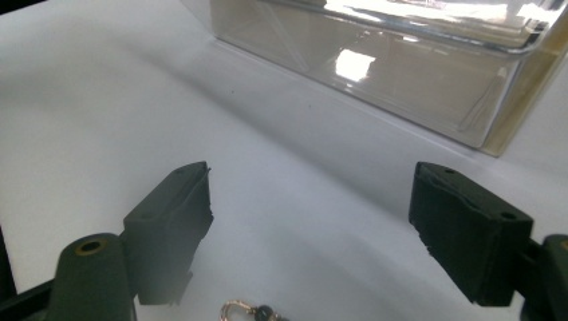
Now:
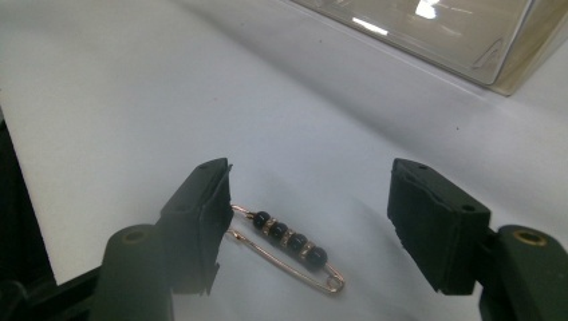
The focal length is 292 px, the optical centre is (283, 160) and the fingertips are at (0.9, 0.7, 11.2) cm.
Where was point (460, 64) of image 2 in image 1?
[446, 127]
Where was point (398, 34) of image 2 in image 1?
[384, 97]
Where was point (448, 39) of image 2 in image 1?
[433, 100]
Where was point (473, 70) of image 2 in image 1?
[459, 132]
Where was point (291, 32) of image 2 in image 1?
[280, 97]
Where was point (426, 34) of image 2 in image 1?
[412, 95]
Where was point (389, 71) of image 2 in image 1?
[379, 134]
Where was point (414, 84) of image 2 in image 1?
[406, 148]
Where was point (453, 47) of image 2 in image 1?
[439, 109]
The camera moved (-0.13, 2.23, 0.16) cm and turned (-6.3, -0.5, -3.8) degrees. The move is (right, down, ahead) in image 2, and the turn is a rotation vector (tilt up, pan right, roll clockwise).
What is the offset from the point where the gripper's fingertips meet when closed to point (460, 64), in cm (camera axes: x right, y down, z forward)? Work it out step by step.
Match in image 1: (446, 127)
Lens distortion: small
With the camera's turn undone = (446, 127) rotated by (6.3, 0.5, 3.8) degrees = (455, 105)
Disparity in y = 105 − 64 = 41 px
Pixels from centre = 105 − 160 = -55 px
Depth = (focal length × move down − pixels from centre × move ahead) ÷ disparity = (292 × 2.23 − (-55) × 0.16) ÷ 41 = (651.16 − (-8.8)) ÷ 41 = 659.96 ÷ 41 = 16.1 cm
Right of the camera = (x − centre x) × depth ÷ focal length = (460 − 283) × 16.1 ÷ 292 = 9.8 cm
Down from the camera = (y − centre y) × depth ÷ focal length = (64 − 160) × 16.1 ÷ 292 = -5.3 cm
From the fingertips = (right, down, depth) − fingertips = (9.8, -5.3, 16.1) − (0.9, 0.7, 11.2) = (8.9, -6.0, 4.9) cm
If I closed now, would that point be between the fingertips? no
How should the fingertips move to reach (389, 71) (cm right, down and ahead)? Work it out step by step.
Match in image 1: (379, 134)
Lens distortion: small
With the camera's turn undone = (379, 134) rotated by (6.3, 0.5, 3.8) degrees = (386, 108)
Disparity in y = 108 − 71 = 37 px
Pixels from centre = 108 − 160 = -52 px
Depth = (focal length × move down − pixels from centre × move ahead) ÷ disparity = (292 × 2.23 − (-52) × 0.16) ÷ 37 = (651.16 − (-8.32)) ÷ 37 = 659.48 ÷ 37 = 17.8 cm
Right of the camera = (x − centre x) × depth ÷ focal length = (389 − 283) × 17.8 ÷ 292 = 6.5 cm
Down from the camera = (y − centre y) × depth ÷ focal length = (71 − 160) × 17.8 ÷ 292 = -5.4 cm
From the fingertips = (right, down, depth) − fingertips = (6.5, -5.4, 17.8) − (0.9, 0.7, 11.2) = (5.6, -6.1, 6.6) cm
If I closed now, would that point be between the fingertips? no
